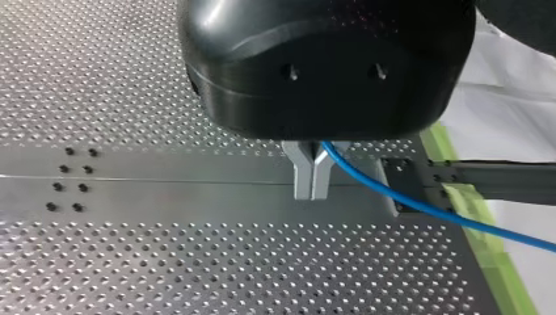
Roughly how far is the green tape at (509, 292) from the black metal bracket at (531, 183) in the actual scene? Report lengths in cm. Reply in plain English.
roughly 21.9 centimeters
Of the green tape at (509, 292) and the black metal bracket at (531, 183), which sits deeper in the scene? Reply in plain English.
The black metal bracket sits farther back.
